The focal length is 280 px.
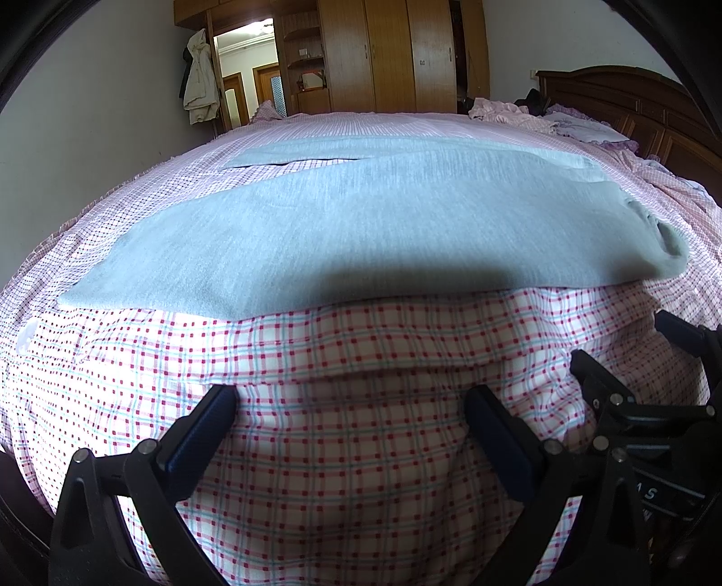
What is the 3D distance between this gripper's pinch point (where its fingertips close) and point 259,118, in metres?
1.56

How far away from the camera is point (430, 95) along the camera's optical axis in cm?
189.2

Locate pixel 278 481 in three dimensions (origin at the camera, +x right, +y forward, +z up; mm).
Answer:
(-25, 77, -60)

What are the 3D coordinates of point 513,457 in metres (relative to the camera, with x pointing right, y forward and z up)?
(0.046, 0.059, -0.043)

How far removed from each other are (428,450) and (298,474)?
0.04 m

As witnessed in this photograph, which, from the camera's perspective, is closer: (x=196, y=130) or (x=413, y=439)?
(x=413, y=439)

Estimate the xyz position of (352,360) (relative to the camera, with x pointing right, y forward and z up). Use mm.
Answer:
(1, 93, -19)

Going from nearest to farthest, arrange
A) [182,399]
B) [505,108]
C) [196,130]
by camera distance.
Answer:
[182,399] < [505,108] < [196,130]

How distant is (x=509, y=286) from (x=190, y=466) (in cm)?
13.6

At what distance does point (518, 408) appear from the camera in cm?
8.6

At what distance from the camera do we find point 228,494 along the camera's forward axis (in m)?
0.07

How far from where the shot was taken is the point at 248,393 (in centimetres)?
9.4

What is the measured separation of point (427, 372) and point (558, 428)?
58 mm

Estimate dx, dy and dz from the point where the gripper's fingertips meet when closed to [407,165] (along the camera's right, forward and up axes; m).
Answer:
(0.035, 0.022, 0.121)

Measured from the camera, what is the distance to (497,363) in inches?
3.68

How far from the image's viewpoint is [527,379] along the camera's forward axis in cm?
9.0

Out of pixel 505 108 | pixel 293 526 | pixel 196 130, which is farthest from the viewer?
pixel 196 130

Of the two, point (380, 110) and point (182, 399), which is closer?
point (182, 399)

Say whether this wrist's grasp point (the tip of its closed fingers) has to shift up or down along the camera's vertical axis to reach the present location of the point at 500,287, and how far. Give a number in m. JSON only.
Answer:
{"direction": "up", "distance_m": 0.042}

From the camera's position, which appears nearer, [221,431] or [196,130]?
[221,431]

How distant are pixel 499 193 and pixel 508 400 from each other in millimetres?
128

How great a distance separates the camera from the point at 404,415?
89 millimetres

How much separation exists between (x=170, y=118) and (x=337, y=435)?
2.81 m

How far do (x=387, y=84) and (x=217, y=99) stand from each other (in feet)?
5.09

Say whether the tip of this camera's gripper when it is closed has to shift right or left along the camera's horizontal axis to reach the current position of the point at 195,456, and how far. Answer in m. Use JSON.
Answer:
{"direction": "left", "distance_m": 0.047}

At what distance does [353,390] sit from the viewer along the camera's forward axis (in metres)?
0.09

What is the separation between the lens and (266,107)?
3.766ft
